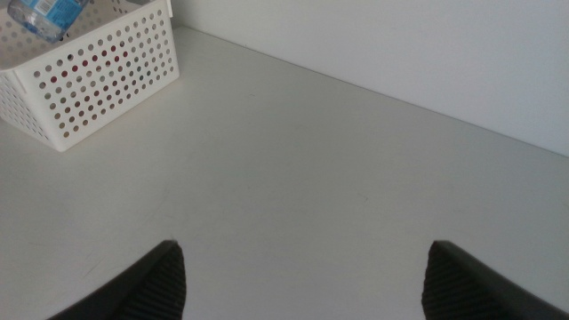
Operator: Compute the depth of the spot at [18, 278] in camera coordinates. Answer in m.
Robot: 0.413 metres
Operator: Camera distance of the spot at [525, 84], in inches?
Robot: 19.6 inches
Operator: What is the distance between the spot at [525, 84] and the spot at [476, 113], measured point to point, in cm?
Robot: 7.7 centimetres
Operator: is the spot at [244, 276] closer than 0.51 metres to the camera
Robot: yes
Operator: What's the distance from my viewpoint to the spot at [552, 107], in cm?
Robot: 49.4 centimetres
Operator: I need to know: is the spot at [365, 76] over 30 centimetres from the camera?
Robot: yes
